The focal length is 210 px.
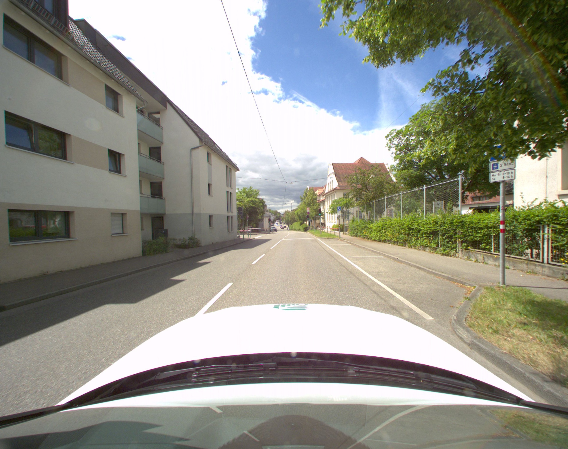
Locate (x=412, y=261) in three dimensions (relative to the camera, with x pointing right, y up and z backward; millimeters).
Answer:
(4712, -1429, -8053)

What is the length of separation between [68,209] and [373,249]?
13831 millimetres

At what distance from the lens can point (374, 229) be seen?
1673cm

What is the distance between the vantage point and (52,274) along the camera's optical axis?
7122mm

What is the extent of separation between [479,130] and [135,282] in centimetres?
824

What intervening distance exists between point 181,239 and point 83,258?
23.3 feet

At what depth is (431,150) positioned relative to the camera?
129 inches

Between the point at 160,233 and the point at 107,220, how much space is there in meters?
6.89

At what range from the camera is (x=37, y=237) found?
8.30 meters

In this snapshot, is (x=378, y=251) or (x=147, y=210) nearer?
(x=378, y=251)

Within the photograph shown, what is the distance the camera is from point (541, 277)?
16.9ft

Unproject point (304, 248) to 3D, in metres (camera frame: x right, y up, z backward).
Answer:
(1.15, -1.68, -14.57)

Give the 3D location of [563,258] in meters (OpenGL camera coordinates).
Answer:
(6.25, -0.79, -4.83)

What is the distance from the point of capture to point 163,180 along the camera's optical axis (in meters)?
17.4

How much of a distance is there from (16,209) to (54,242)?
4.78ft

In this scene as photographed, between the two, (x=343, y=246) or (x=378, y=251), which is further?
(x=343, y=246)

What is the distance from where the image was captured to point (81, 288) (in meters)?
5.77

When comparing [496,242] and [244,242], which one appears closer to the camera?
[496,242]

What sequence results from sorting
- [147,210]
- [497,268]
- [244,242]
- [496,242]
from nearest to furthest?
[497,268] < [496,242] < [147,210] < [244,242]

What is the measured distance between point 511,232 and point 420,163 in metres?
5.17

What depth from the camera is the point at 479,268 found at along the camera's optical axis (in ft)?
21.3

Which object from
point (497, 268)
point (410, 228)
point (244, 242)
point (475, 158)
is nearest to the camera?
point (475, 158)

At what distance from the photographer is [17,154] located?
6.43 m
